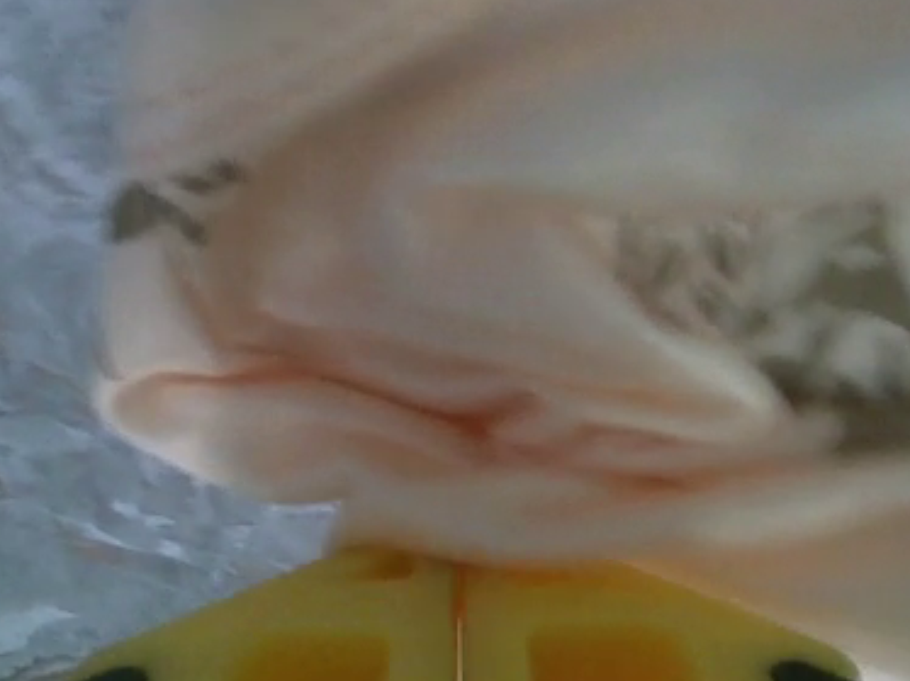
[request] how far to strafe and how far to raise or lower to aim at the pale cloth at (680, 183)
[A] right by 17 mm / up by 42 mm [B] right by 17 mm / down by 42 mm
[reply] A
